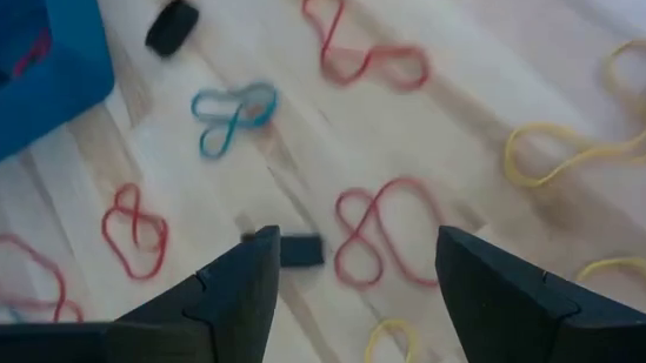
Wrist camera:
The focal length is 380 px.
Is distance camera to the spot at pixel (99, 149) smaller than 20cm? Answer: No
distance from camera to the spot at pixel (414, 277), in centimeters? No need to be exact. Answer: Roughly 23cm.
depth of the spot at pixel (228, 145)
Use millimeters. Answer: I'd say 296mm.
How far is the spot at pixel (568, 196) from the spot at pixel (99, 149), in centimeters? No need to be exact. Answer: 36cm or so.
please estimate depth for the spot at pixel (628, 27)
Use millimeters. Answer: Roughly 228mm.
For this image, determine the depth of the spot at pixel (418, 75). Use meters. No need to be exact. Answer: I'd say 0.26m.
